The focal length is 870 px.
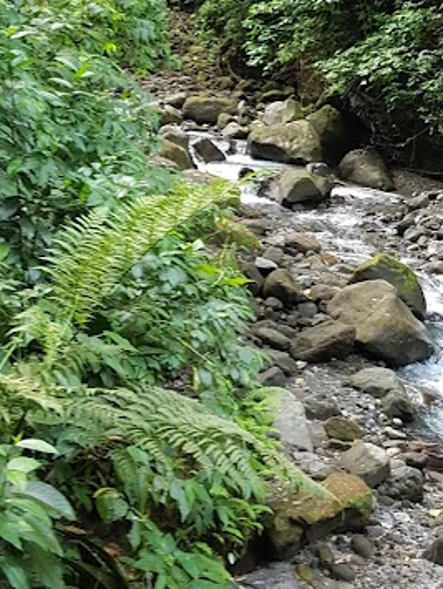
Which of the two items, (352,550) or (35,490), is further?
(352,550)

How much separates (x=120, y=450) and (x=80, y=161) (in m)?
1.30

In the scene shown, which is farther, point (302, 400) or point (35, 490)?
point (302, 400)

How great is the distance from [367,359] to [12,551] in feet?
12.2

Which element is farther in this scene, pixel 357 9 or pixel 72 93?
pixel 357 9

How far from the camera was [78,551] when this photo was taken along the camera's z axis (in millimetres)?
2228

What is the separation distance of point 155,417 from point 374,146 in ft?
25.1

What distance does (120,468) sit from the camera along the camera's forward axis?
84.7 inches

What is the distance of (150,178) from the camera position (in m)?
3.38

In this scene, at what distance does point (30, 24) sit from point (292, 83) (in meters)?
7.60

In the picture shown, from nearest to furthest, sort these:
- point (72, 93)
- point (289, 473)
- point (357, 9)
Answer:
point (289, 473) → point (72, 93) → point (357, 9)

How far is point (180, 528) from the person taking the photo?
8.09 feet

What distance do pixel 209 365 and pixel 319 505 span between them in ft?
2.93

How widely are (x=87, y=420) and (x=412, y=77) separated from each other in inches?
293

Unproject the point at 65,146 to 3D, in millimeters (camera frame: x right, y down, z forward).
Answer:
(-536, -516, 3064)

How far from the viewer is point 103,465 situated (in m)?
2.26

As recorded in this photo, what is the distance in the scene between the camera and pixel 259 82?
1119cm

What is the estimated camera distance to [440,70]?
8581 millimetres

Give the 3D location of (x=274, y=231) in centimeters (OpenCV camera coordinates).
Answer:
(43, -51, 703)

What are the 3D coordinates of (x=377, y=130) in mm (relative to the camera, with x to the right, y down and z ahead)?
(1716, -1808, 9382)

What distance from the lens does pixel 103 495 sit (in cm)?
217

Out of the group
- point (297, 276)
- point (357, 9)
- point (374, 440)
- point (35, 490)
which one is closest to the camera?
point (35, 490)

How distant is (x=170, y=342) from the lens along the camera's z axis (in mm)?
2631
